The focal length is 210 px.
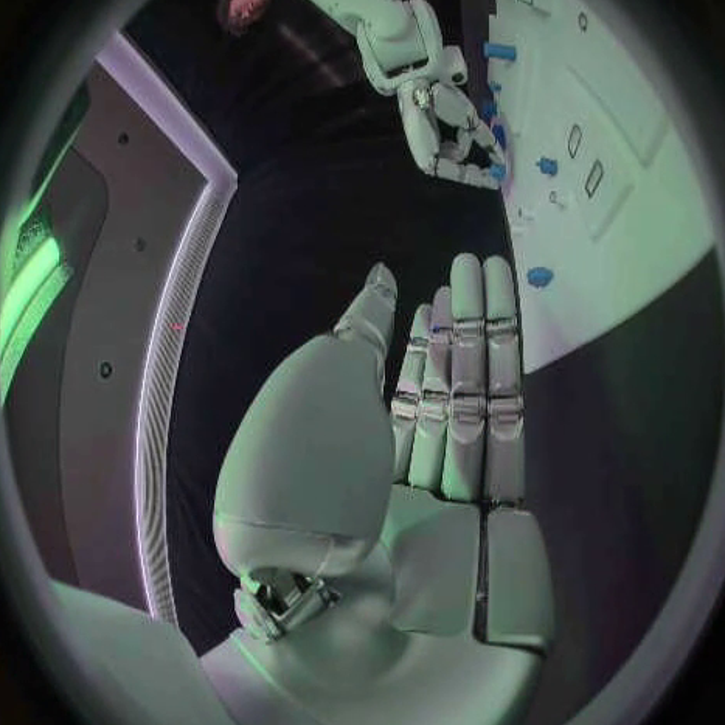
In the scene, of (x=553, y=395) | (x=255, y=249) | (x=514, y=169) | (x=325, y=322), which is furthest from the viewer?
(x=255, y=249)

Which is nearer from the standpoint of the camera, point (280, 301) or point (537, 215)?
point (537, 215)

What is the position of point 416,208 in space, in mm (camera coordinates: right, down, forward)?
(226, -519, 776)

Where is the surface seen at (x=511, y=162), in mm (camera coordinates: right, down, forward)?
(226, -245, 213)

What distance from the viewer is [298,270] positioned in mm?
852

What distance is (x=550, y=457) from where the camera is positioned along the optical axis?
0.152m

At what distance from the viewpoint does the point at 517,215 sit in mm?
228

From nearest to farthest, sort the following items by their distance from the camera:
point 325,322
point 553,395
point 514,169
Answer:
point 553,395 < point 514,169 < point 325,322

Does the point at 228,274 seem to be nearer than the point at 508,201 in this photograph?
No

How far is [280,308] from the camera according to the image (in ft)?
2.729

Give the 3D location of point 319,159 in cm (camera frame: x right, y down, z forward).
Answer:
(-27.4, -99.1, 103.6)

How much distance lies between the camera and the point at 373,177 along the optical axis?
0.886 meters

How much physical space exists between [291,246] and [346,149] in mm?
624

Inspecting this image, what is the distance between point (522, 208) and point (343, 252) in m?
0.703

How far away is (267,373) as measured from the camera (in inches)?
30.53

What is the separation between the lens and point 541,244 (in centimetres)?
17.4

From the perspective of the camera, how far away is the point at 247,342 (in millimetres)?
837

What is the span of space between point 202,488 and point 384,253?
115.8cm

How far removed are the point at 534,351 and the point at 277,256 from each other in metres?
1.017

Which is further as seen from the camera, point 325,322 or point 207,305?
point 207,305

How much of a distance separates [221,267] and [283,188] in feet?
1.725

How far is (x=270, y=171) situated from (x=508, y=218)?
4.970 feet

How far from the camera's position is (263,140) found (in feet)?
3.563
